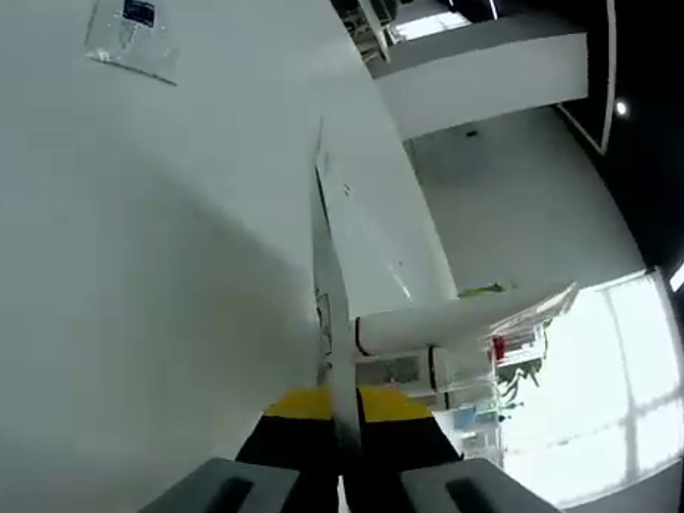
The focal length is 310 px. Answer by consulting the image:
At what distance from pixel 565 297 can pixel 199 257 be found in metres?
0.209

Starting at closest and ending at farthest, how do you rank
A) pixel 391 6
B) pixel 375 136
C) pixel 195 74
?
1. pixel 195 74
2. pixel 375 136
3. pixel 391 6

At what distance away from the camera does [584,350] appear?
69.56 inches

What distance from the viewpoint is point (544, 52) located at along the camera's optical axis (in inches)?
66.49

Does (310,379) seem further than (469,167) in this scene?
No

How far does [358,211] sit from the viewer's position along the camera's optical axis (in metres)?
0.383

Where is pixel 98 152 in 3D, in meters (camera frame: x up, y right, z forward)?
(0.042, -0.103, 0.095)

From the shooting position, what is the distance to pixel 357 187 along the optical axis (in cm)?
39.6

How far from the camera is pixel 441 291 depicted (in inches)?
37.71

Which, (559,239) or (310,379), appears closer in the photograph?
(310,379)

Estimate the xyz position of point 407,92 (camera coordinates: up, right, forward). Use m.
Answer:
(1.324, 0.531, 2.234)

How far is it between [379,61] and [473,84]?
2.706 ft

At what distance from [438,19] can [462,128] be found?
284.3cm

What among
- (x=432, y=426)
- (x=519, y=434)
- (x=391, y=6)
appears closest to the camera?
(x=432, y=426)

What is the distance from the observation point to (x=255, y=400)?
153mm

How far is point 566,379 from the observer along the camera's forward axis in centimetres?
174.5

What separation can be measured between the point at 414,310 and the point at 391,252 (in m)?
0.288

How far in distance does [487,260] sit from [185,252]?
8.714ft

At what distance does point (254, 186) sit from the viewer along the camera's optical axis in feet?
0.648

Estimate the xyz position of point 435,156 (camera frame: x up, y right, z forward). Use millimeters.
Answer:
(1066, 1011, 3139)

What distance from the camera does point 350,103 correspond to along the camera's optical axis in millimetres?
467

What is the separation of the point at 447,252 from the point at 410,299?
225.3 cm

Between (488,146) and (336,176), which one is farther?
(488,146)
